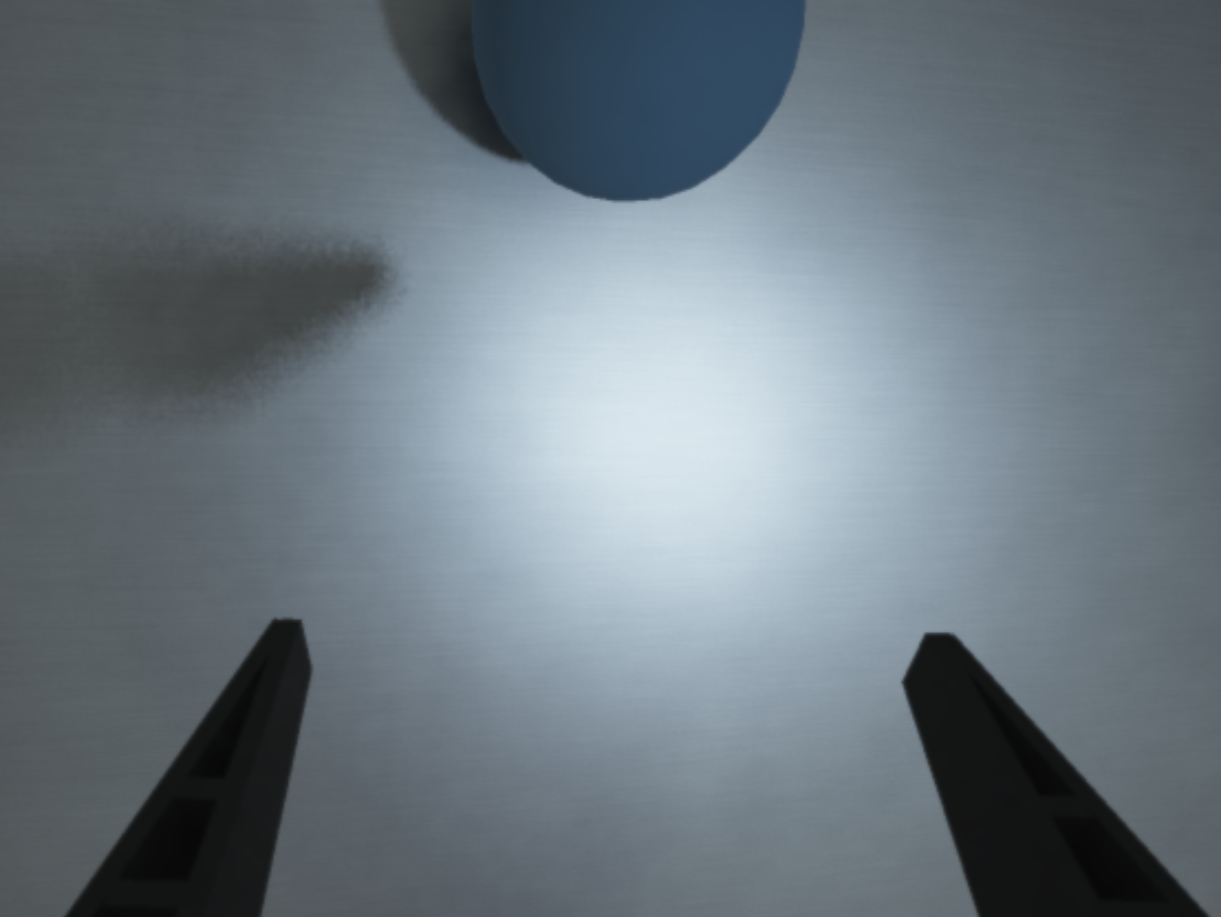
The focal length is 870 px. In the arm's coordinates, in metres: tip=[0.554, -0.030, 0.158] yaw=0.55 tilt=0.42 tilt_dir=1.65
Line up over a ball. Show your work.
Ball: at (633, 87)
Spot straight below the gripper: (466, 417)
Gap right in the picture ~ 0.018 m
Gap up in the picture ~ 0.063 m
Picture right, in the arm's axes = (cos(yaw), sin(yaw)) = (cos(0.55), sin(0.55)) = (0.853, 0.523)
Picture up, in the arm's axes = (-sin(yaw), cos(yaw)) = (-0.523, 0.853)
Move = gap right * picture right + gap up * picture up = 0.018 * (0.853, 0.523) + 0.063 * (-0.523, 0.853) = (-0.018, 0.063) m
Target = tip + move = (0.554, -0.030) + (-0.018, 0.063) = (0.536, 0.033) m
Length of the move = sqrt((-0.018)**2 + 0.063**2) = 0.066 m
Already lined up (within 0.02 m)? 0.066 >= 0.02, so no
